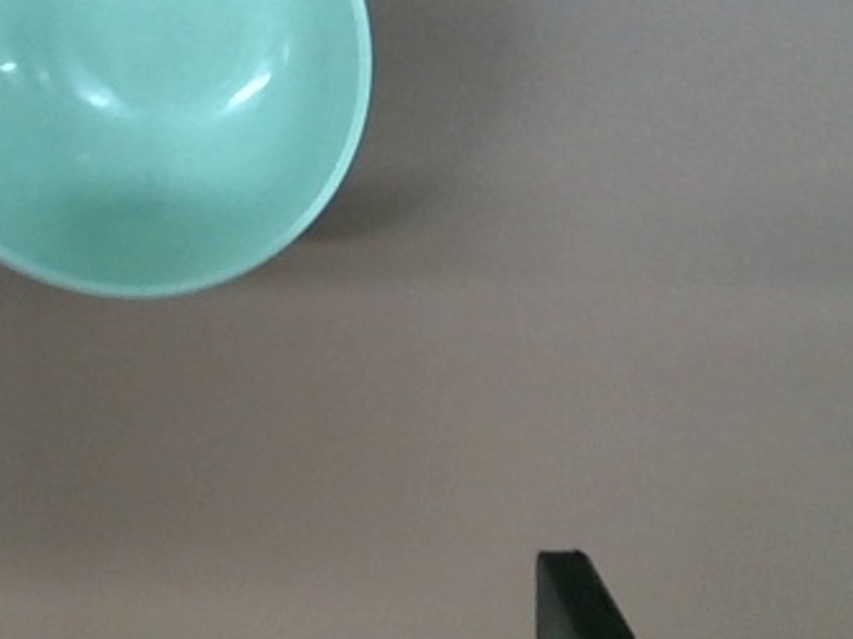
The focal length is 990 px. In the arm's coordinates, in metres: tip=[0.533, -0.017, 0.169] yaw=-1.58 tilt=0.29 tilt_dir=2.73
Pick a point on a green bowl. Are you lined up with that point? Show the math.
Green bowl: at (113, 26)
Where the gripper would land: (334, 196)
Error right in the picture ≈ -0.067 m
Error up in the picture ≈ 0.056 m
Picture right, in the arm's axes = (cos(yaw), sin(yaw)) = (cos(-1.58), sin(-1.58)) = (-0.009, -1.000)
Picture up, in the arm's axes = (-sin(yaw), cos(yaw)) = (1.000, -0.009)
Move = error right × picture right + error up × picture up = -0.067 × (-0.009, -1.000) + 0.056 × (1.000, -0.009) = (0.057, 0.066) m
New position = tip + move = (0.533, -0.017) + (0.057, 0.066) = (0.590, 0.049) m
Distance to move = √(0.057² + 0.066²) = 0.087 m
Lined up (within 0.02 m)? 0.087 ≥ 0.02, so no
